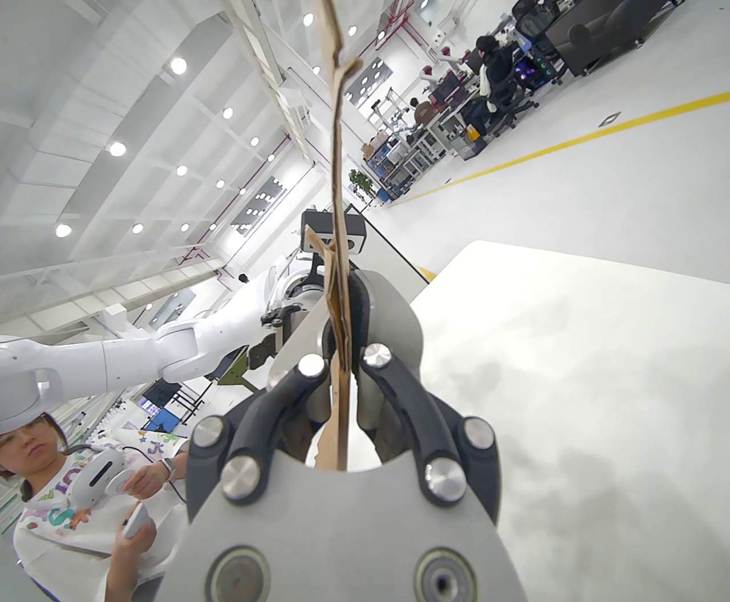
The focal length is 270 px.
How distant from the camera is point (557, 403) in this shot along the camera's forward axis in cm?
24.3

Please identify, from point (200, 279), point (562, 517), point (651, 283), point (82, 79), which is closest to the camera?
point (562, 517)

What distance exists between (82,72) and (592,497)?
15.764 ft

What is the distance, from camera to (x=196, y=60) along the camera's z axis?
369.4 centimetres

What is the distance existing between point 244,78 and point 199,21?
1.20 meters

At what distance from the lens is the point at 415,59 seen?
214.14 inches

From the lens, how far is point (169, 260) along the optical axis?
559.3 cm

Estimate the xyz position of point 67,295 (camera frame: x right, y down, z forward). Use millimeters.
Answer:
(-4497, 219, 3777)

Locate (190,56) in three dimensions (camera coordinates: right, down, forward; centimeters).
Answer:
(-246.4, -321.9, 363.3)

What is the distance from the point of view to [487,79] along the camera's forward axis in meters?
3.04

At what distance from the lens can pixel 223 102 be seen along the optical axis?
176.24 inches

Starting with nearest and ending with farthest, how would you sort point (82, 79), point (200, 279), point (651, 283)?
point (651, 283) → point (82, 79) → point (200, 279)

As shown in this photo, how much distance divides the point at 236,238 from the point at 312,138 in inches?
111.61

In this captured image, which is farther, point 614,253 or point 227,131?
point 227,131

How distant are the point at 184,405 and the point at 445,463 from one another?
483.4cm

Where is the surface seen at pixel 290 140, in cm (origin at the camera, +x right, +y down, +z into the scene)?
(-165.3, -327.6, 620.4)

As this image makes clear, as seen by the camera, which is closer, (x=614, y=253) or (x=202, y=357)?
(x=202, y=357)

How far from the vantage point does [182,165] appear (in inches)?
181.93

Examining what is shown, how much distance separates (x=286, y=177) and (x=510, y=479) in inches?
264.33

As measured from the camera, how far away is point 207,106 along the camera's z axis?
427.7cm

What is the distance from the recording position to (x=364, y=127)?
16.853 feet

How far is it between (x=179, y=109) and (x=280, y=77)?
5.695 feet

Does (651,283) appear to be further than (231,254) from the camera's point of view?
No
